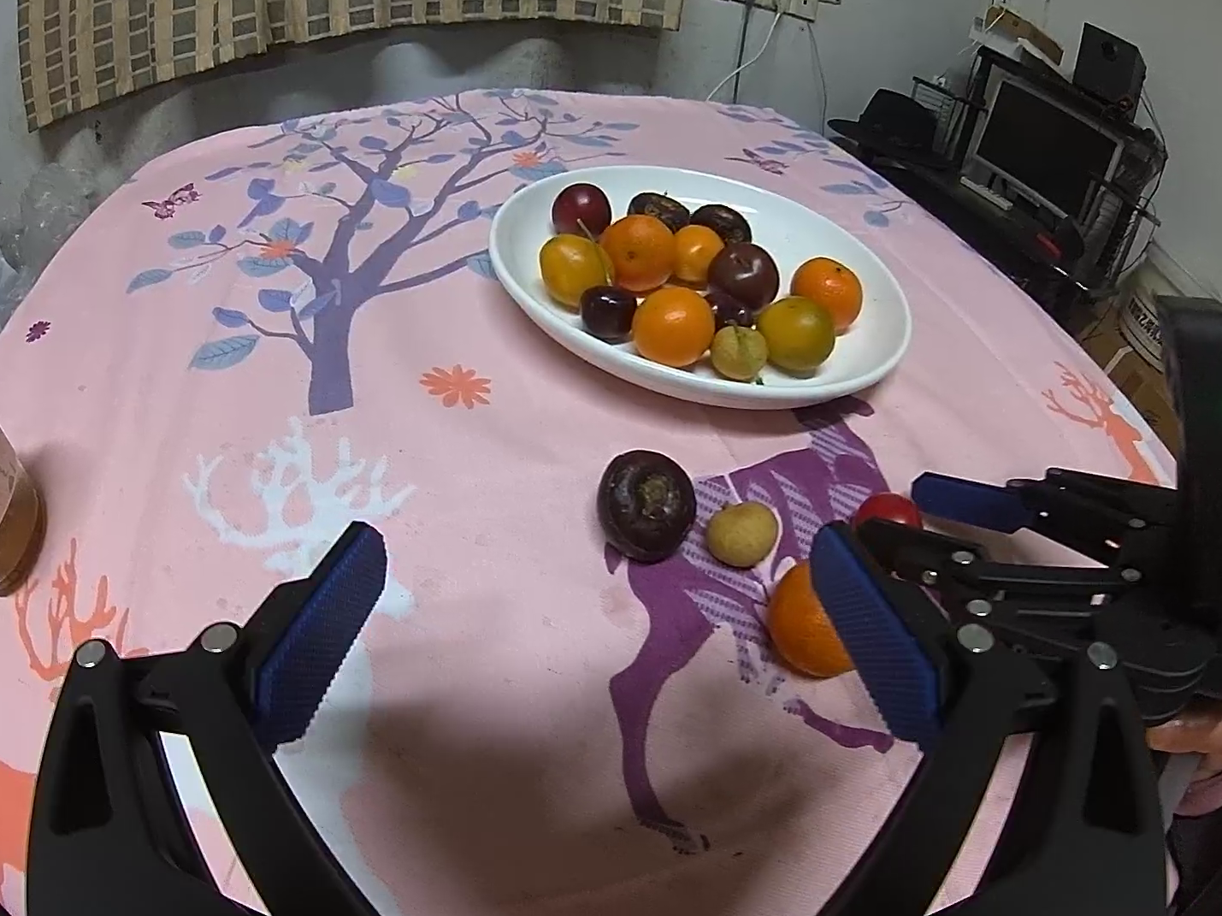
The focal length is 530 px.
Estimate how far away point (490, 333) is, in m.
0.27
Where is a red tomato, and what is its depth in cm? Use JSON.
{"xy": [888, 508], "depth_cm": 17.9}
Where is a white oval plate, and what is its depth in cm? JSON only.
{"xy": [876, 367], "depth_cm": 23.2}
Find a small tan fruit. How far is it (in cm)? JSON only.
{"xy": [740, 534], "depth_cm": 17.4}
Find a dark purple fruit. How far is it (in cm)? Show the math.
Location: (647, 504)
Edges: (621, 553), (668, 458)
Apparent span = √((668 - 621)² + (553 - 458)²) = 106 px
Real span ≈ 3.8 cm
Depth = focal length · real span / apparent span = 530 · 3.8 / 106 = 19.0 cm
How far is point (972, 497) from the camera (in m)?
0.17
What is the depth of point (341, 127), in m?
0.50
